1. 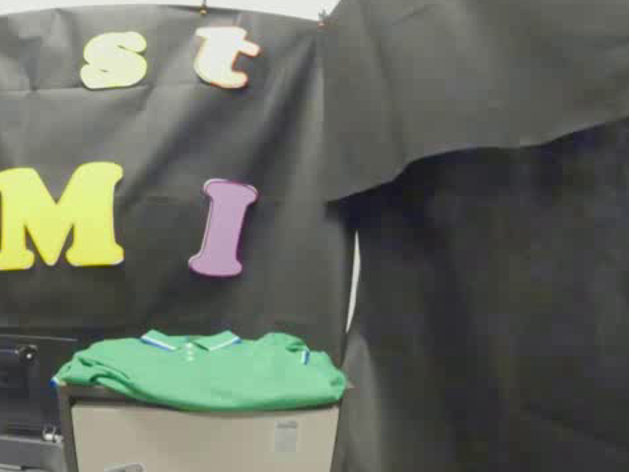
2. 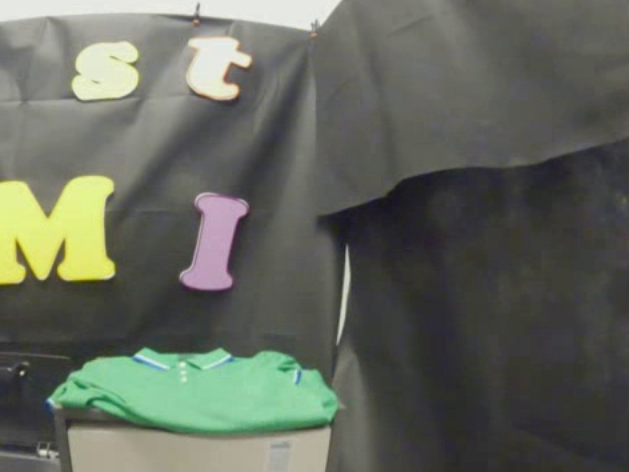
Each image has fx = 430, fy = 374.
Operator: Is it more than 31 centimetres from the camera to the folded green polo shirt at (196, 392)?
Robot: yes
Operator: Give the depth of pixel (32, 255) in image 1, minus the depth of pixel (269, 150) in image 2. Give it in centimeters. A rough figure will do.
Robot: -30 centimetres
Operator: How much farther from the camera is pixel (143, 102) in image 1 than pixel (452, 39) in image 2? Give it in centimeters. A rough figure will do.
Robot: 34 centimetres
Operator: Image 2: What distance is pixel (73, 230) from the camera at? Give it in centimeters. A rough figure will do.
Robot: about 100 centimetres
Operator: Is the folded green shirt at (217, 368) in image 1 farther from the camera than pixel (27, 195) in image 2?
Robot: no
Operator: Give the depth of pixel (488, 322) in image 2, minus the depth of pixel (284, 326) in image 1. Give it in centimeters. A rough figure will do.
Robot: -39 centimetres
